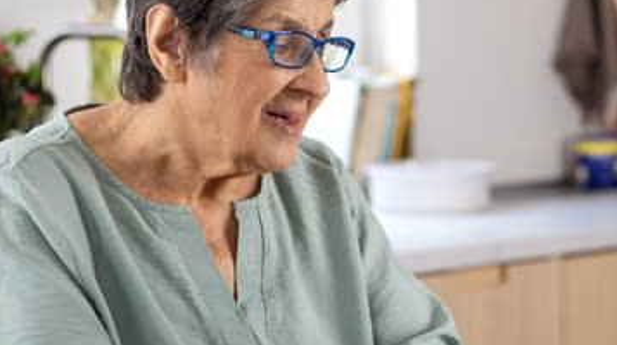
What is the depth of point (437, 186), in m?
3.209
